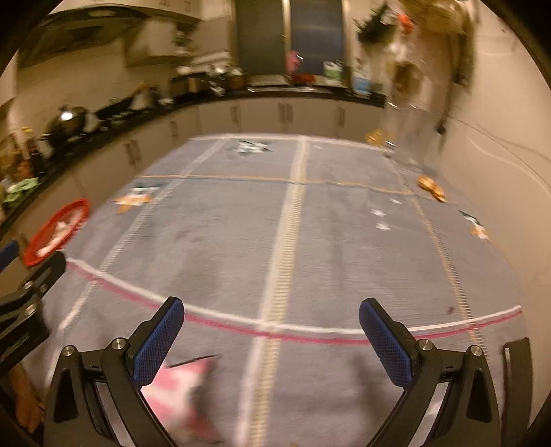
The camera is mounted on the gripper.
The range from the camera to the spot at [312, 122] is 132 cm.
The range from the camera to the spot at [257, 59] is 149 cm.
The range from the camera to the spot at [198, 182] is 34 cm.
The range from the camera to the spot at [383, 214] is 26 cm.
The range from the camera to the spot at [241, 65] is 155 cm.
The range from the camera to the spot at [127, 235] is 24 cm.
